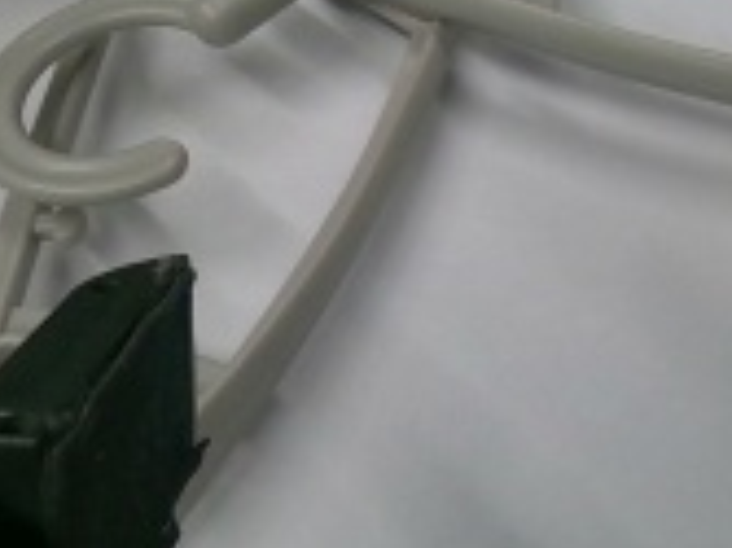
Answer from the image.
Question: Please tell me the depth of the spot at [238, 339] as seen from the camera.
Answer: 19.1 centimeters.

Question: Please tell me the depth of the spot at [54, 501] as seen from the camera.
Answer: 6.7 centimeters.

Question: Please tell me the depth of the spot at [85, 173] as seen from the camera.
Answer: 20.0 centimeters.

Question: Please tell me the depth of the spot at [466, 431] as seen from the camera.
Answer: 17.1 centimeters.

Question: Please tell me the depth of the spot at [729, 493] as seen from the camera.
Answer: 15.6 centimeters.

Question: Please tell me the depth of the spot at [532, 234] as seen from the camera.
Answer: 19.2 centimeters.

